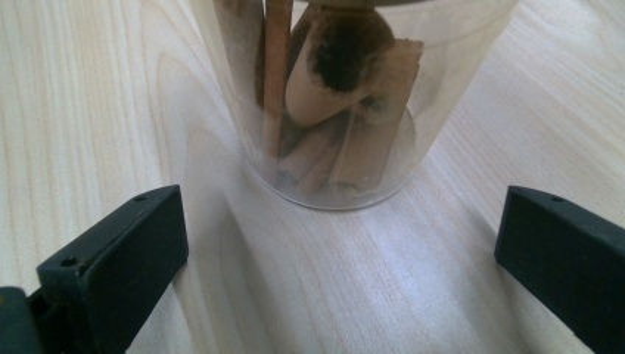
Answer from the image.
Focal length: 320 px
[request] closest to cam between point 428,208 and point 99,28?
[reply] point 428,208
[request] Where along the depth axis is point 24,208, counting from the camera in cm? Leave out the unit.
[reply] 10.2
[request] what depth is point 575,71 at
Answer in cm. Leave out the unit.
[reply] 13.0
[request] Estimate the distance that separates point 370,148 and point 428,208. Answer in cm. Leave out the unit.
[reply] 3.9
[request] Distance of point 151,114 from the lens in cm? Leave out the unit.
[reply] 11.9
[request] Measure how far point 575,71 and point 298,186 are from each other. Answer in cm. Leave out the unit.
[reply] 12.6
